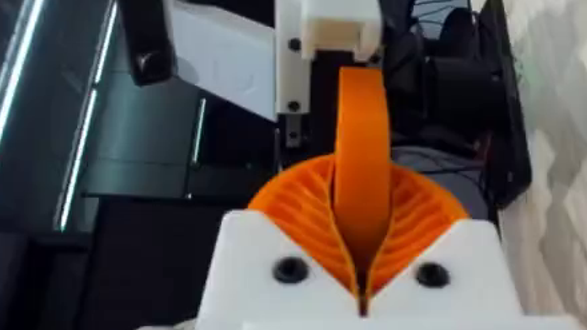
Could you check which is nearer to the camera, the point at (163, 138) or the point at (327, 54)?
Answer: The point at (327, 54).
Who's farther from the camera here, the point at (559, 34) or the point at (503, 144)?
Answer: The point at (503, 144) is the more distant one.
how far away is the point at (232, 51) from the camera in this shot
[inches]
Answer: Roughly 12.1 in from the viewpoint.
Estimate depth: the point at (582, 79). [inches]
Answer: Its depth is about 11.7 in.
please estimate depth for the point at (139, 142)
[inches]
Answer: About 139.3 in.
